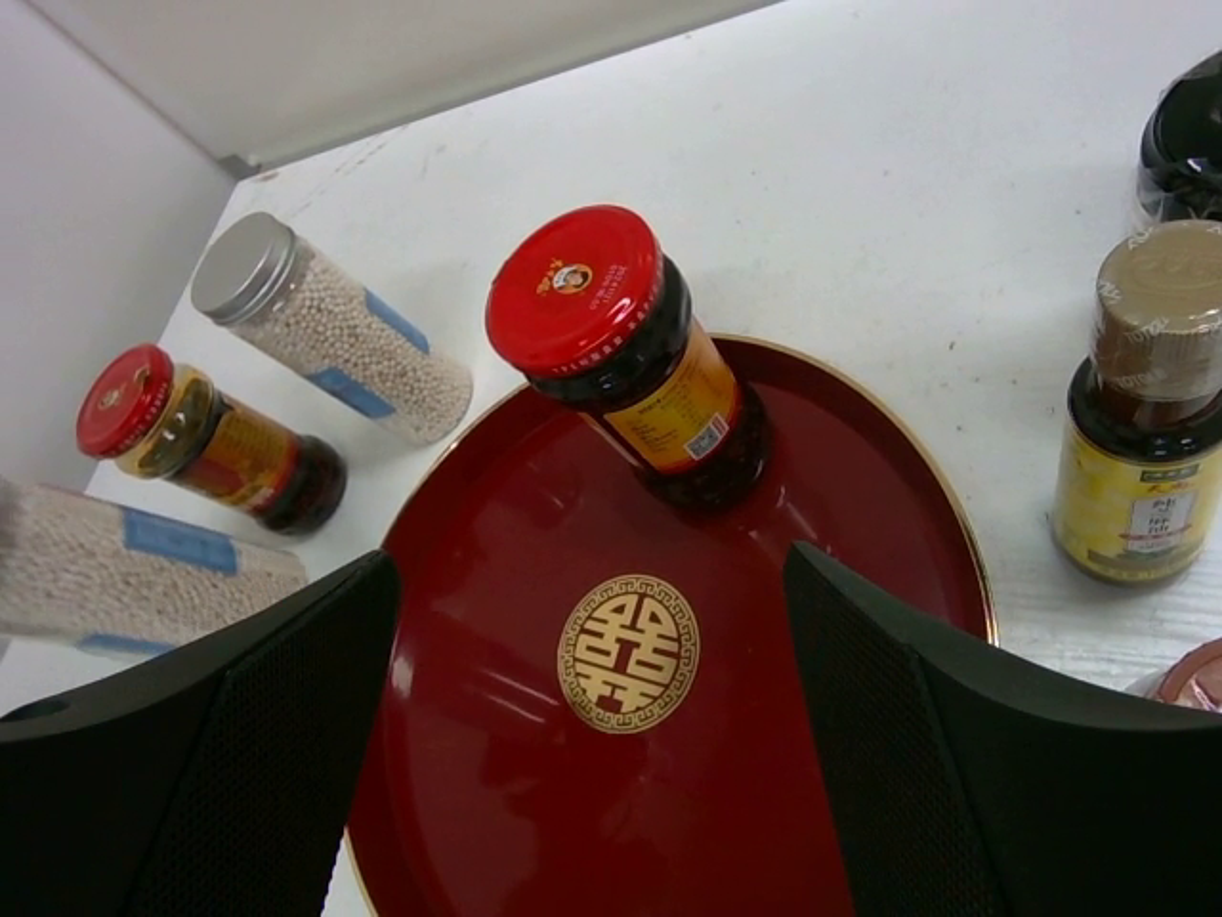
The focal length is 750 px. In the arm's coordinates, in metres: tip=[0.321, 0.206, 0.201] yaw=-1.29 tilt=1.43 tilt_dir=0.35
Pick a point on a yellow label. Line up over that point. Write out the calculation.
Yellow label: at (673, 428)
Spot straight below the gripper: (829, 727)
Offset right in the picture: about -0.023 m
Offset up in the picture: about 0.097 m
Picture right, in the arm's axes = (cos(yaw), sin(yaw)) = (cos(-1.29), sin(-1.29)) = (0.277, -0.961)
Picture up, in the arm's axes = (-sin(yaw), cos(yaw)) = (0.961, 0.277)
Move = offset right * picture right + offset up * picture up = -0.023 * (0.277, -0.961) + 0.097 * (0.961, 0.277) = (0.087, 0.049) m
New position = tip + move = (0.321, 0.206) + (0.087, 0.049) = (0.408, 0.255) m
Distance to move = sqrt(0.087^2 + 0.049^2) = 0.100 m
Lined up already (within 0.02 m)? 0.100 >= 0.02, so no
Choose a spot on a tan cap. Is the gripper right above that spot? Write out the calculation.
Tan cap: at (1156, 348)
Spot straight below the gripper: (829, 727)
Offset right in the picture: about 0.110 m
Offset up in the picture: about 0.035 m
Picture right, in the arm's axes = (cos(yaw), sin(yaw)) = (cos(-1.29), sin(-1.29)) = (0.277, -0.961)
Picture up, in the arm's axes = (-sin(yaw), cos(yaw)) = (0.961, 0.277)
Move = offset right * picture right + offset up * picture up = 0.110 * (0.277, -0.961) + 0.035 * (0.961, 0.277) = (0.064, -0.096) m
New position = tip + move = (0.321, 0.206) + (0.064, -0.096) = (0.385, 0.110) m
Distance to move = sqrt(0.064^2 + (-0.096)^2) = 0.115 m
Lined up (within 0.02 m)? 0.115 >= 0.02, so no
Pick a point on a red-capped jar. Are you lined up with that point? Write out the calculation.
Red-capped jar: at (587, 304)
Spot straight below the gripper: (829, 727)
Offset right in the picture: about -0.023 m
Offset up in the picture: about 0.108 m
Picture right, in the arm's axes = (cos(yaw), sin(yaw)) = (cos(-1.29), sin(-1.29)) = (0.277, -0.961)
Picture up, in the arm's axes = (-sin(yaw), cos(yaw)) = (0.961, 0.277)
Move = offset right * picture right + offset up * picture up = -0.023 * (0.277, -0.961) + 0.108 * (0.961, 0.277) = (0.097, 0.052) m
New position = tip + move = (0.321, 0.206) + (0.097, 0.052) = (0.418, 0.258) m
Distance to move = sqrt(0.097^2 + 0.052^2) = 0.110 m
Lined up (within 0.02 m)? 0.110 >= 0.02, so no
